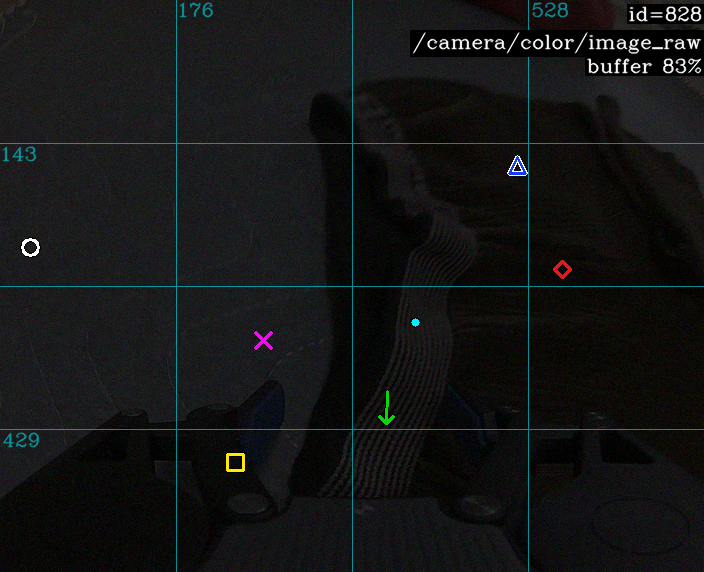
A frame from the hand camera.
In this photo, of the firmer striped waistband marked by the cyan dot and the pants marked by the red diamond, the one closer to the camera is the firmer striped waistband.
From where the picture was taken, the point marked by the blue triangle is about 309 mm away.
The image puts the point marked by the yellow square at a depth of 75 mm.
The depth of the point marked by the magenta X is 205 mm.
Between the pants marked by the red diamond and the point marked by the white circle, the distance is 368 mm.
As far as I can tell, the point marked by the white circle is 202 mm from the camera.
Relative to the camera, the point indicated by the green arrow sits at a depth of 160 mm.
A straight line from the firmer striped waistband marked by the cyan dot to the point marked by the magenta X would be 80 mm long.
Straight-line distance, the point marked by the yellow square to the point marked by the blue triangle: 321 mm.
